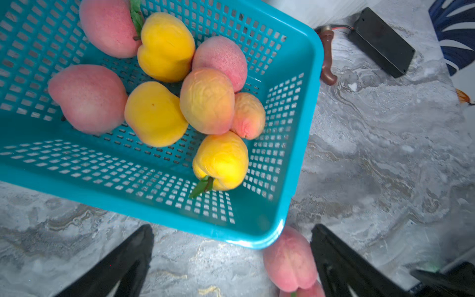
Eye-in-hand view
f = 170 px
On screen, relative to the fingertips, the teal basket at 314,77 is higher.
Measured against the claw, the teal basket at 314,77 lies right.
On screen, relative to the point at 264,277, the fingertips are higher.
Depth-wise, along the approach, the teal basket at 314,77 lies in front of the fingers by 6.3 in.
